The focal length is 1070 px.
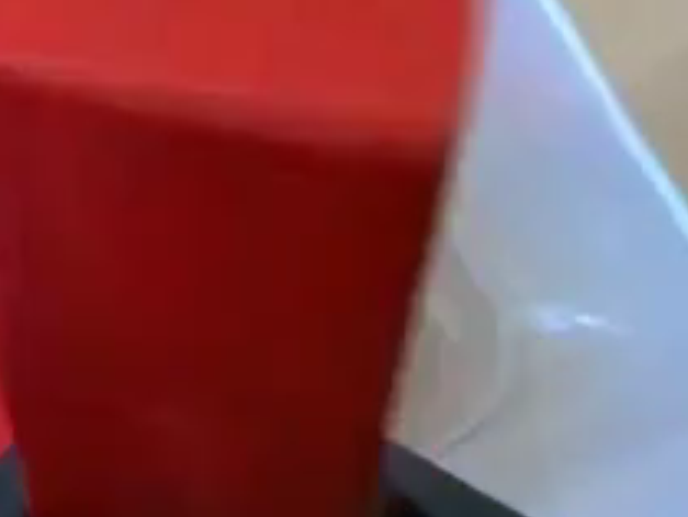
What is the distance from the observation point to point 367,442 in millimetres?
73

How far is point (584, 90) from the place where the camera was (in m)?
0.236

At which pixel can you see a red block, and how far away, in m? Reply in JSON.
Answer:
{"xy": [199, 301], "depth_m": 0.063}

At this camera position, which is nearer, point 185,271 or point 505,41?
point 185,271

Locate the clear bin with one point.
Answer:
[607, 268]

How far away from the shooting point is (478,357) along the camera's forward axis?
0.760ft

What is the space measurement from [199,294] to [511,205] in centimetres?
17.6

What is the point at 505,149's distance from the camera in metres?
0.234

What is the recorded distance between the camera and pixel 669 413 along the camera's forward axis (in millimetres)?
237

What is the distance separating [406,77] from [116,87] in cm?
1.5

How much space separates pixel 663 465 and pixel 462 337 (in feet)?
0.162

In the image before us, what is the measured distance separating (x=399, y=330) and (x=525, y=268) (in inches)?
6.78

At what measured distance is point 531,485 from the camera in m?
0.234

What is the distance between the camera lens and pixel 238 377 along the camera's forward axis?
0.068 m

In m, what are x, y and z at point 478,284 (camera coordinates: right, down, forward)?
(0.027, 0.006, 0.232)

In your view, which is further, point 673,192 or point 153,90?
point 673,192

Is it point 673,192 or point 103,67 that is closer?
point 103,67

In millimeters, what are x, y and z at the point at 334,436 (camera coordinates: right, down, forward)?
(-1, 12, 72)

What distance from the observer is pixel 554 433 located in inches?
9.22
